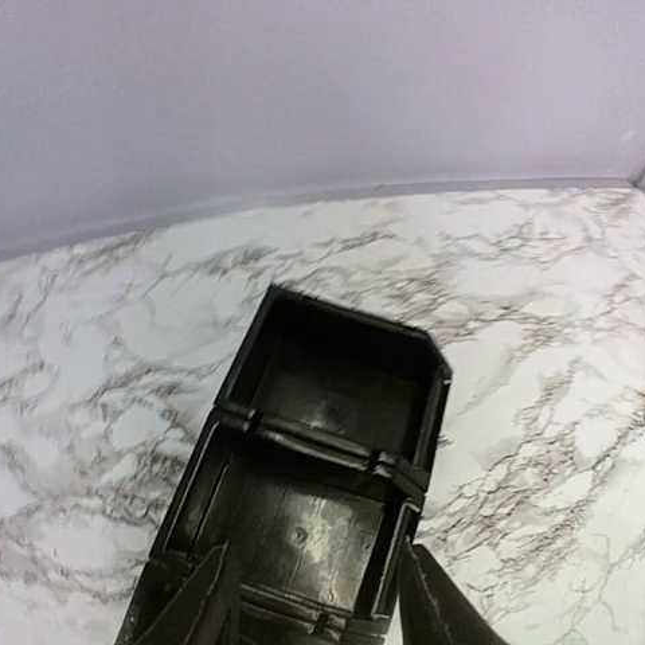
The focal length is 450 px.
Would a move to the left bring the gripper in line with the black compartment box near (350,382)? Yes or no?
No.

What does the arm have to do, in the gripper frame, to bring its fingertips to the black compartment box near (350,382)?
Right: 3.2cm, down: 13.4cm, forward: 30.6cm.

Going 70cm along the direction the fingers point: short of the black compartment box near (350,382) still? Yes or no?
No.

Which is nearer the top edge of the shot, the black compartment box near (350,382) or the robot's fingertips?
The black compartment box near (350,382).

